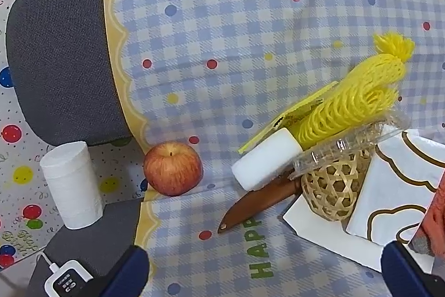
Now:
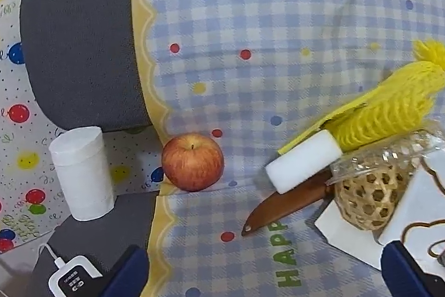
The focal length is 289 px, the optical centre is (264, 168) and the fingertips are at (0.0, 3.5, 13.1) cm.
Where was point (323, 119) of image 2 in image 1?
[278, 117]
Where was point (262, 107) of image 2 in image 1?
[233, 112]
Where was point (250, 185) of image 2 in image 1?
[228, 186]
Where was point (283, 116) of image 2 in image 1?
[253, 119]
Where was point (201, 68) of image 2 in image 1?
[173, 80]
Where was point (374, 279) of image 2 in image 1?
[344, 268]
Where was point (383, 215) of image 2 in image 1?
[346, 204]
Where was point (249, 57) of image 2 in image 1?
[215, 66]
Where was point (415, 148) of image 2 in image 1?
[368, 137]
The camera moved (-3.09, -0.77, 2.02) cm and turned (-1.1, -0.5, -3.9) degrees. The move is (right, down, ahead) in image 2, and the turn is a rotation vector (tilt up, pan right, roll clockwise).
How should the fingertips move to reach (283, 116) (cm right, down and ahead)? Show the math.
Same point in image 1: (253, 119)
Lens distortion: small
With the camera's turn undone = (253, 119) rotated by (1.1, 0.5, 3.9) degrees = (259, 113)
Shift in x = 259 - 283 = -24 px
Pixels from centre = 259 - 264 = -5 px
Depth = (focal length × move right - pixels from centre × move ahead) / shift = (289 × (-3.09) - (-5) × 2.02) / (-24) = (-893.01 - (-10.1)) / (-24) = -882.91 / (-24) = 36.8 cm
Right of the camera = (x - centre x) × depth / focal length = (283 - 264) × 36.8 / 289 = 2.4 cm
Down from the camera = (y - centre y) × depth / focal length = (116 - 168) × 36.8 / 289 = -6.6 cm
From the fingertips = (right, down, depth) - fingertips = (2.4, -6.6, 36.8) - (0.0, 3.5, 13.1) = (2.4, -10.1, 23.7) cm
Between the fingers? no
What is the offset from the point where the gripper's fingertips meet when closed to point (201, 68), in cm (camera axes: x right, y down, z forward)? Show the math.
Same point in image 1: (173, 80)
Lens distortion: too large to triangulate
Depth ≈ 32.3 cm
Right of the camera ≈ -7.5 cm
Down from the camera ≈ -11.8 cm
From the fingertips = (right, down, depth) - fingertips = (-7.5, -11.8, 32.3) - (0.0, 3.5, 13.1) = (-7.5, -15.3, 19.2) cm
Between the fingers? no
